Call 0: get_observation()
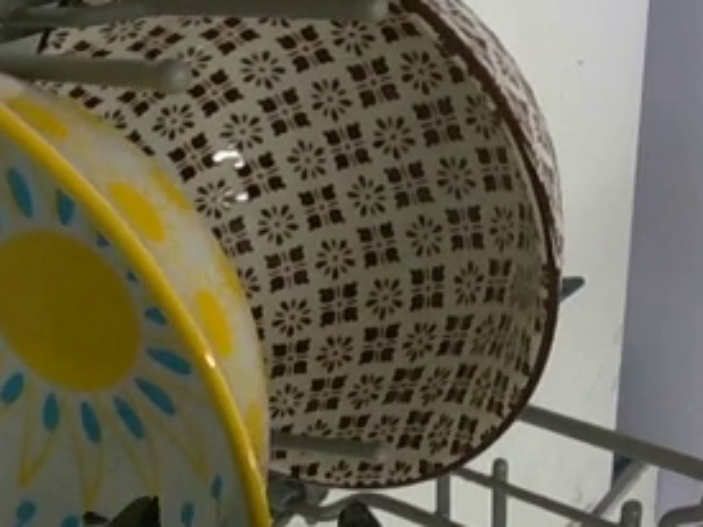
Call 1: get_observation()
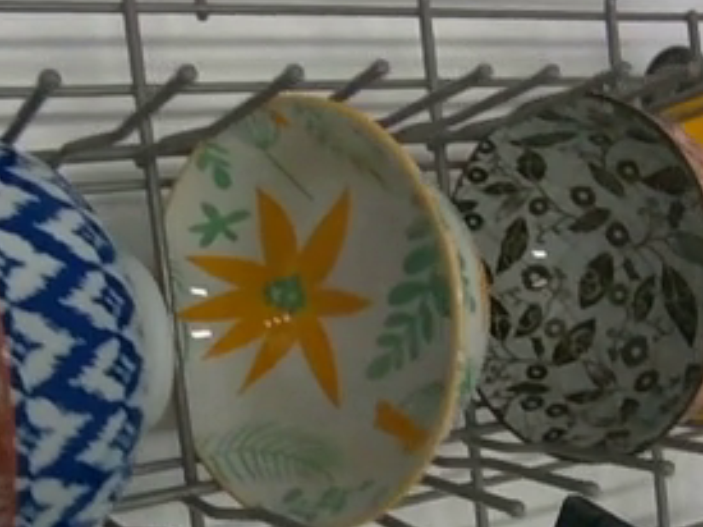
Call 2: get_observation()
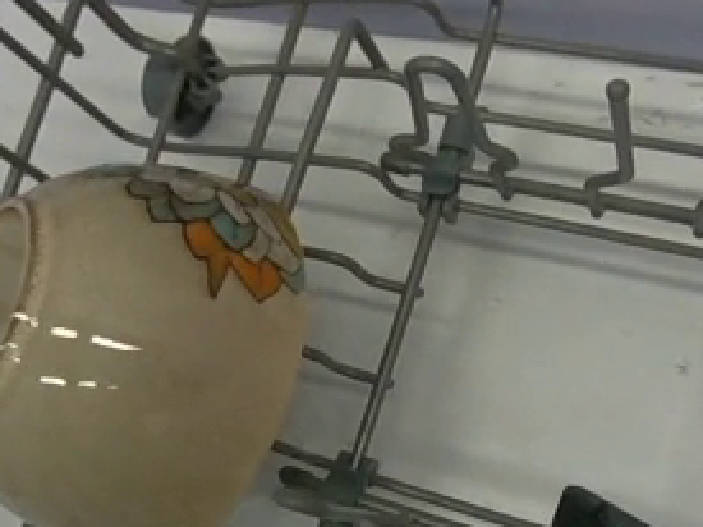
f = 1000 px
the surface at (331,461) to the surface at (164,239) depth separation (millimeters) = 71
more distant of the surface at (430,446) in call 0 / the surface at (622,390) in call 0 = surface at (622,390) in call 0
